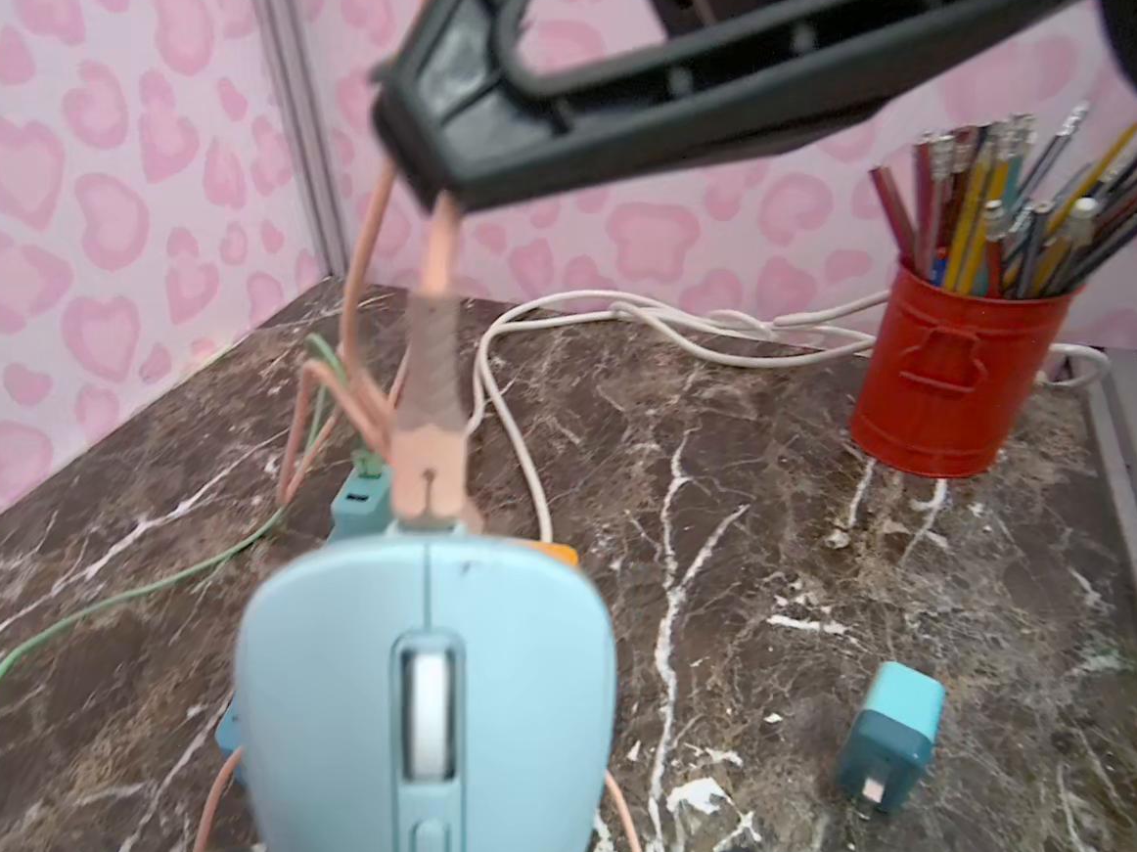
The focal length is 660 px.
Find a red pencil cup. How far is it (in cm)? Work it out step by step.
Location: (949, 370)
Edge pixels: (922, 476), (980, 298)
Apparent span = sqrt((980 - 922)**2 + (476 - 298)**2) = 187 px
Actual span ~ 11.1 cm
Depth = focal length * actual span / apparent span = 660 * 11.1 / 187 = 39.2 cm
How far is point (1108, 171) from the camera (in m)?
0.356
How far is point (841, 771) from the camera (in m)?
0.288
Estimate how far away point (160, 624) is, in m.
0.402
